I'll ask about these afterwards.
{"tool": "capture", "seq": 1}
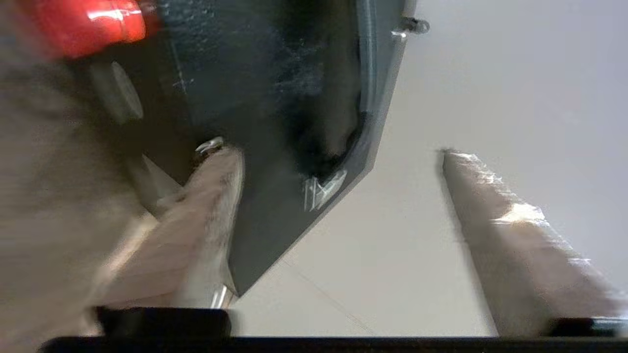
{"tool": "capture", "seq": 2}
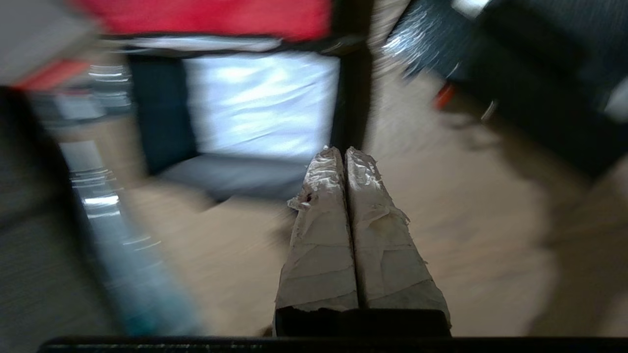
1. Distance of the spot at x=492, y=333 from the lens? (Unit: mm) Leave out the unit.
567
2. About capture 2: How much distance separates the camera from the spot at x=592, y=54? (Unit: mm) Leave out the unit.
291
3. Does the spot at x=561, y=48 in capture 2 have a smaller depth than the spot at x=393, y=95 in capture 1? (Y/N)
Y
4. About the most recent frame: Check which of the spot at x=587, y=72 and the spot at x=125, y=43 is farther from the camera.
spot at x=125, y=43
